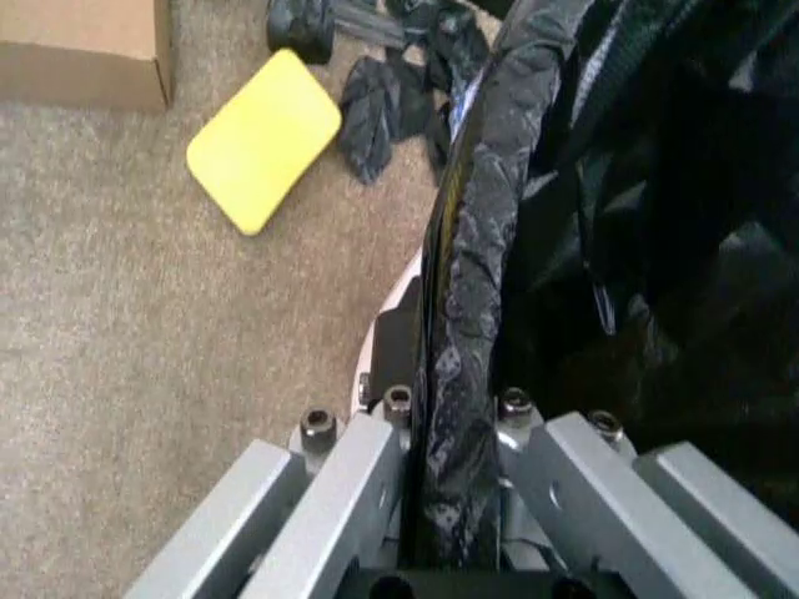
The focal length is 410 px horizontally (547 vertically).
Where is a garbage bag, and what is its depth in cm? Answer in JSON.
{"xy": [301, 25], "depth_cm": 33.7}
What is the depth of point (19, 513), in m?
0.245
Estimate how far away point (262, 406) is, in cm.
31.6
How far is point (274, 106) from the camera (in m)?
0.323
